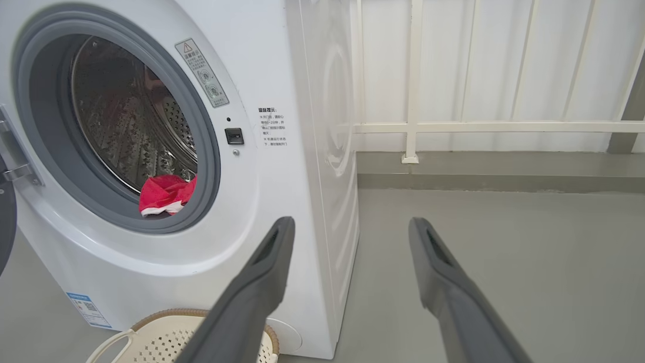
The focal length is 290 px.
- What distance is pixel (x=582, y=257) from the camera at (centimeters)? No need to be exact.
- 70 centimeters
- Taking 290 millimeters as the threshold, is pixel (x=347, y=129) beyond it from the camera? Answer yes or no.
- yes
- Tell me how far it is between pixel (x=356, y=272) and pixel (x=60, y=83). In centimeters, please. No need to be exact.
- 70 centimeters
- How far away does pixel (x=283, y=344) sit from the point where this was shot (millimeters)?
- 530 millimeters
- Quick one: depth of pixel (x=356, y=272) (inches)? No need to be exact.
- 29 inches
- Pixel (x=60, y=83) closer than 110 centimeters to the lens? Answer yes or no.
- yes
